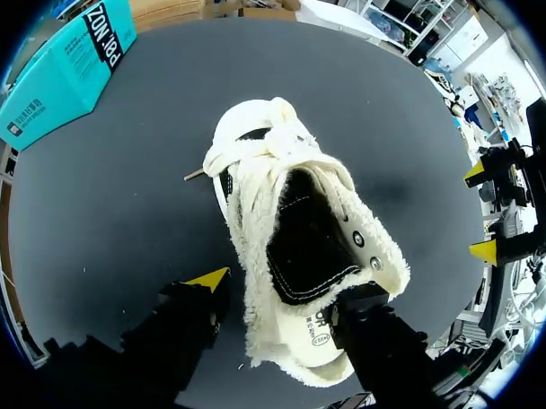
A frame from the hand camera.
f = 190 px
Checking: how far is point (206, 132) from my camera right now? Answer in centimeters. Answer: 18 centimetres
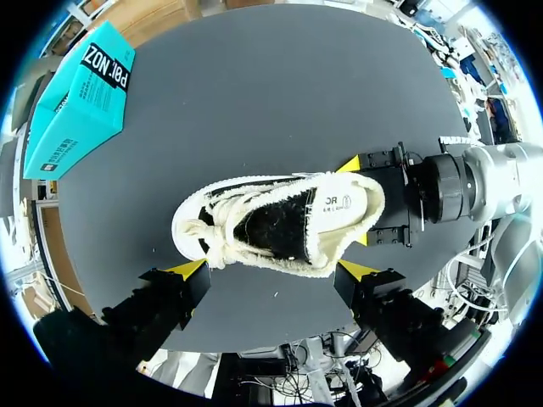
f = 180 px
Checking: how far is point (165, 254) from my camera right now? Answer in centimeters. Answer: 23 centimetres
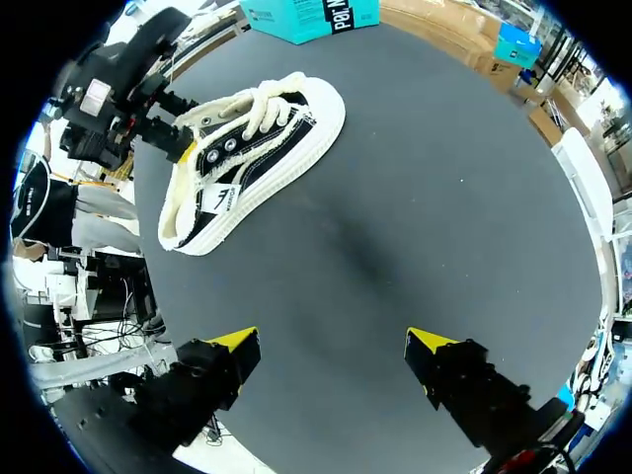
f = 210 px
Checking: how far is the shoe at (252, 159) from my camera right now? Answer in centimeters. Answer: 17 centimetres
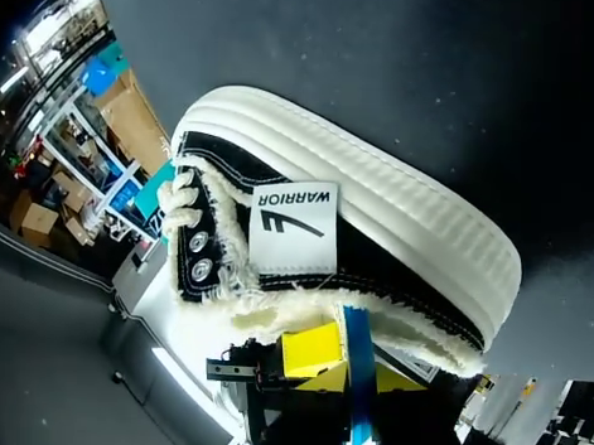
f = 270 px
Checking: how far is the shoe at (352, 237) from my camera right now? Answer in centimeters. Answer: 10 centimetres
